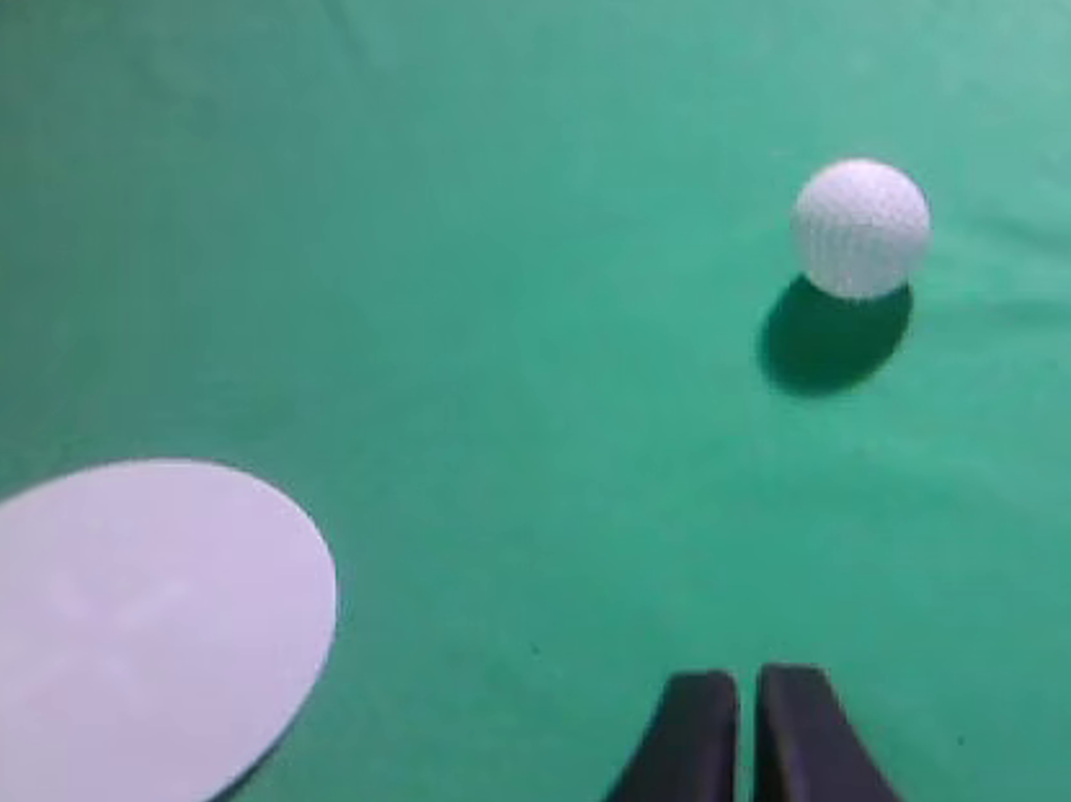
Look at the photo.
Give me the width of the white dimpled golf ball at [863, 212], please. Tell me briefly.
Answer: Approximately 0.036 metres.
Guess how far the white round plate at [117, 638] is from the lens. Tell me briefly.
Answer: Roughly 0.326 metres.
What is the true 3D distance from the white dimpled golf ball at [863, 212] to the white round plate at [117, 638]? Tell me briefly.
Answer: Looks like 0.223 metres.
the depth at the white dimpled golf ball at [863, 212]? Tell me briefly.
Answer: About 0.344 metres from the camera.
